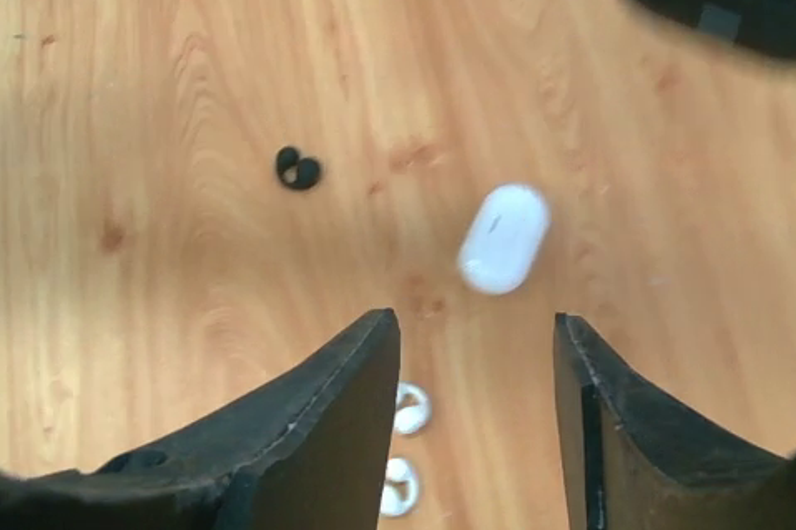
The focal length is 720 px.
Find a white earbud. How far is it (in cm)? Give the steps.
Position in the image: (406, 489)
Endpoints: (396, 515), (406, 461)
Span in pixels = √((406 − 396)² + (515 − 461)²) = 55 px
Physical span ≈ 2.6 cm
Distance = focal length × physical span / span in pixels = 720 × 2.6 / 55 = 34.0 cm
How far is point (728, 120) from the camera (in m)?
0.48
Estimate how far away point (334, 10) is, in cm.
45.4
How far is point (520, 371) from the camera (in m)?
0.40
